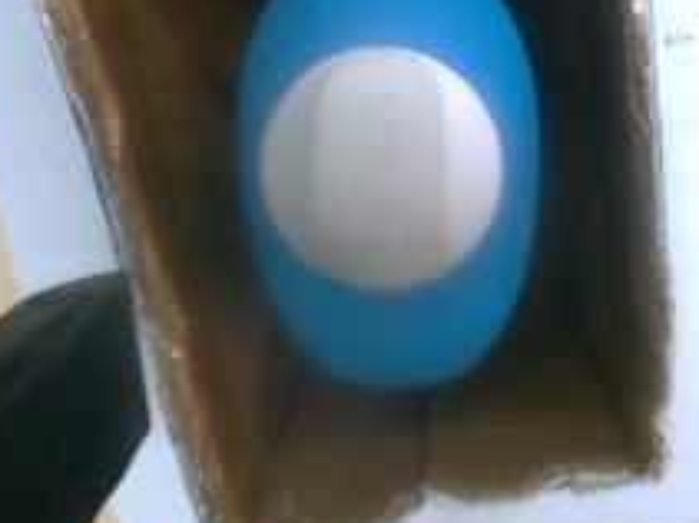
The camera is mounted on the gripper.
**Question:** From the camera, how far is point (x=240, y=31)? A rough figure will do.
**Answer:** 24 cm.

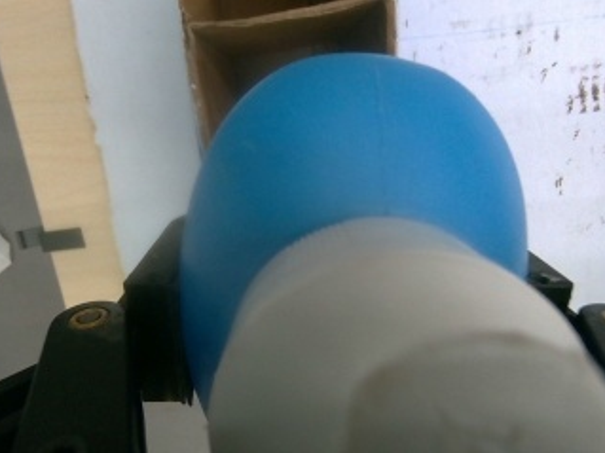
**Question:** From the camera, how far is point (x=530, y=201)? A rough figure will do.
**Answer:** 39 cm.

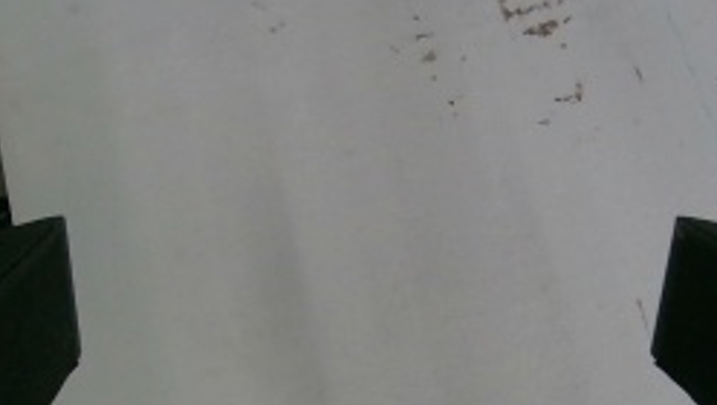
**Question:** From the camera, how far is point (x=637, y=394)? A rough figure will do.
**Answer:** 26 cm.

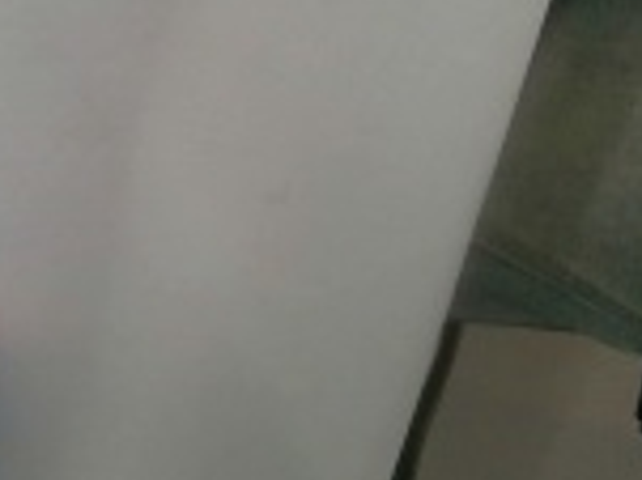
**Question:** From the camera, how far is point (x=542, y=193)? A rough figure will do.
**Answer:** 41 cm.

